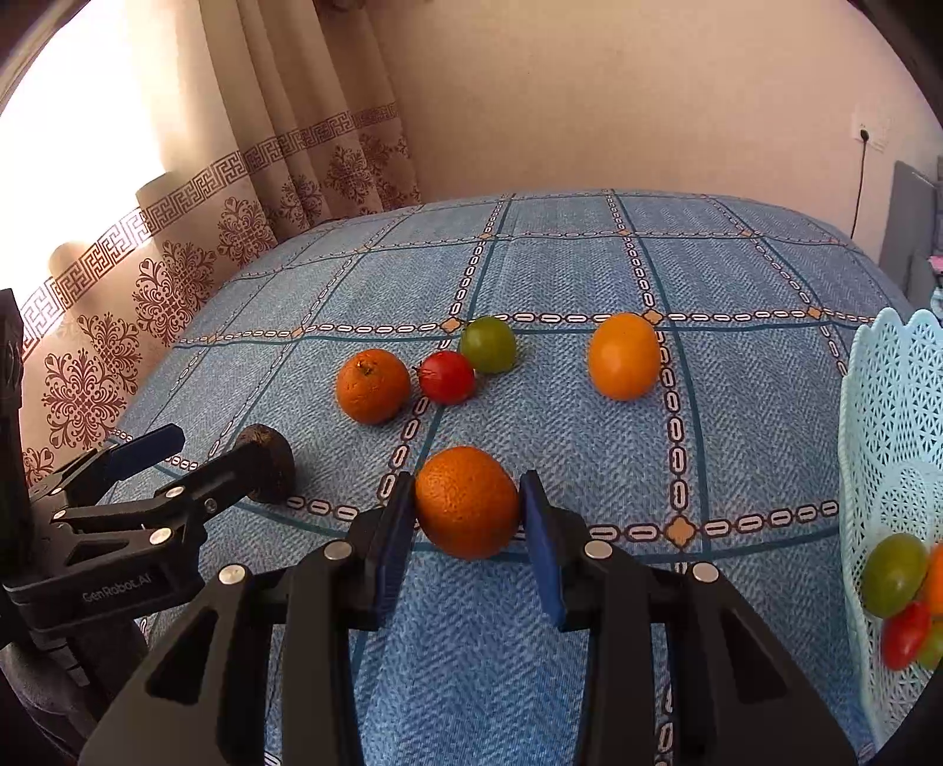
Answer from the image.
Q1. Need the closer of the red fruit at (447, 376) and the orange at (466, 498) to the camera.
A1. The orange

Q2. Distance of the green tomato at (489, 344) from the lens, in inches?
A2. 7.0 inches

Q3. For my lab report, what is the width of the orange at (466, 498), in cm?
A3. 3.2 centimeters

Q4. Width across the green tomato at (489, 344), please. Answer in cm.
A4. 2.8 centimeters

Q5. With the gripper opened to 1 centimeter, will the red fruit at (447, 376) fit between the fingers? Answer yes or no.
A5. No

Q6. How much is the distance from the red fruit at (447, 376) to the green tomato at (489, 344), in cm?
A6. 2.7 centimeters

